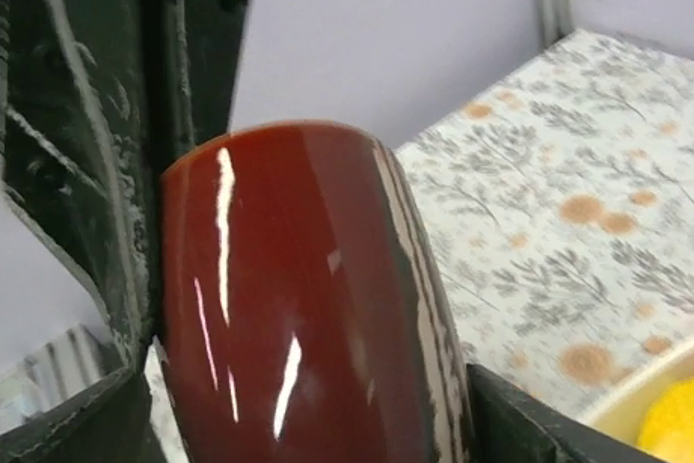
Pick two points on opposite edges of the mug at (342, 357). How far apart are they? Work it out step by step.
True size ~ 5.5 cm
Opposite edges: (174, 407), (452, 325)
Size in the image = sqrt((452 - 174)**2 + (407 - 325)**2) = 290 px
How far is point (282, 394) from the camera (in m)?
0.11
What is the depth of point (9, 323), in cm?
76.8
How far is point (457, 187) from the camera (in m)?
0.72
